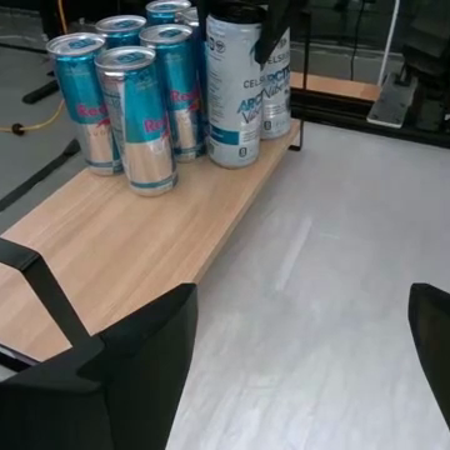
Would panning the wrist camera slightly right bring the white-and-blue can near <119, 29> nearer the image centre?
no
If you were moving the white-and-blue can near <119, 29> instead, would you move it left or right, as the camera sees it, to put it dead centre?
right
